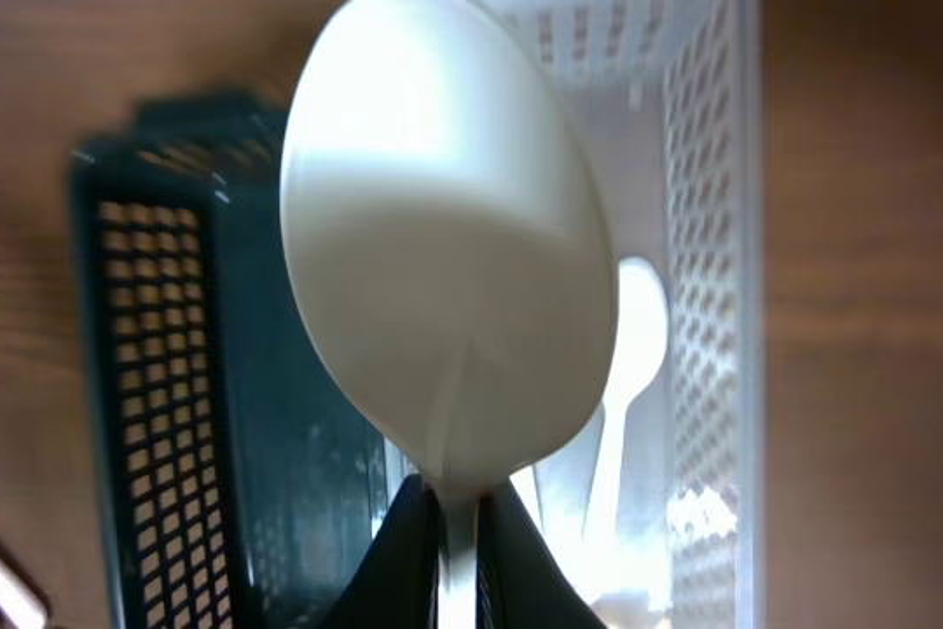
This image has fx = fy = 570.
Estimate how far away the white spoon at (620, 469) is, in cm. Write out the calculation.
True size ≈ 16.3 cm
Edges: (604, 593), (648, 264)
Size in pixels = √((648 - 604)² + (593 - 264)²) = 332 px
Distance = focal length × true size / size in pixels = 570 × 16.3 / 332 = 28.0 cm
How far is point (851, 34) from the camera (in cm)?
24.1
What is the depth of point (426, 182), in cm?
10.0
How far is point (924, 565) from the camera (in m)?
0.26
